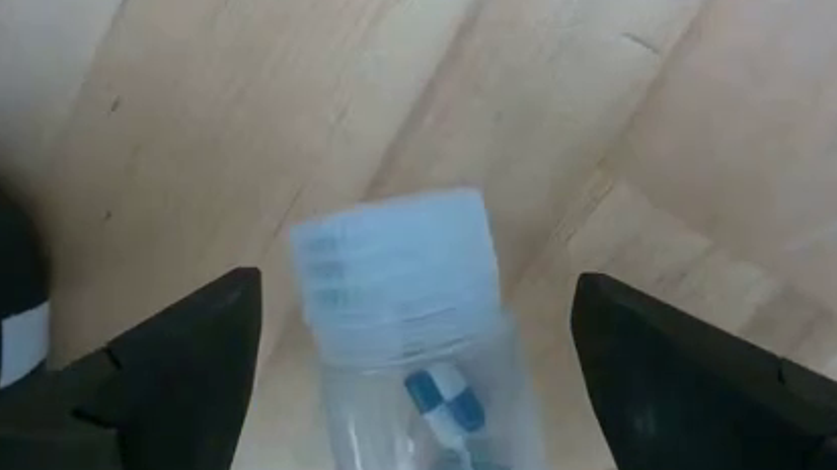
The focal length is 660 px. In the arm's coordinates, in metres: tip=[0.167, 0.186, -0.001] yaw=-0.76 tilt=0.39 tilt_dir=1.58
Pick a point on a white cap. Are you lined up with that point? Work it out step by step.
White cap: at (398, 266)
Spot straight below the gripper: (424, 299)
Error right in the picture ≈ -0.004 m
Error up in the picture ≈ 0.006 m
Picture right, in the arm's axes = (cos(yaw), sin(yaw)) = (cos(-0.76), sin(-0.76)) = (0.725, -0.689)
Picture up, in the arm's axes = (-sin(yaw), cos(yaw)) = (0.689, 0.725)
Move = error right * picture right + error up * picture up = -0.004 * (0.725, -0.689) + 0.006 * (0.689, 0.725) = (0.001, 0.007) m
Target = tip + move = (0.167, 0.186) + (0.001, 0.007) = (0.168, 0.193) m
Distance to move = sqrt(0.001^2 + 0.007^2) = 0.007 m
Lined up (within 0.02 m)? 0.007 < 0.02, so yes
